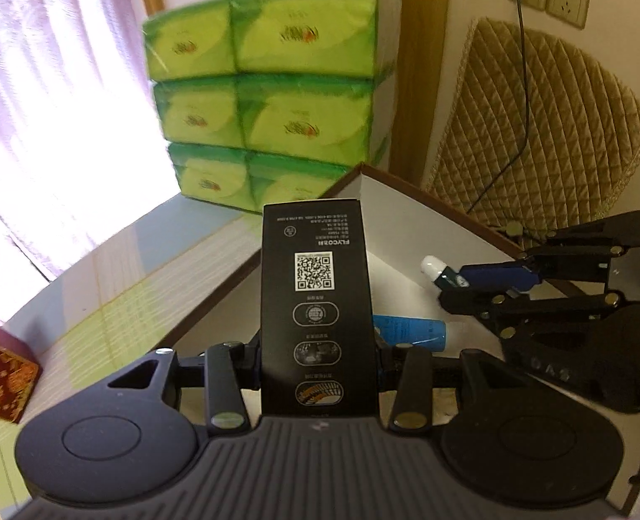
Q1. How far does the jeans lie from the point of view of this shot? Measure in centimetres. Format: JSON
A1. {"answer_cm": null}

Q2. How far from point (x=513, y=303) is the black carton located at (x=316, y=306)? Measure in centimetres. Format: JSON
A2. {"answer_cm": 11.1}

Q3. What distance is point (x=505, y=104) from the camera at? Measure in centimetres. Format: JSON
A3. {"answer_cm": 48.7}

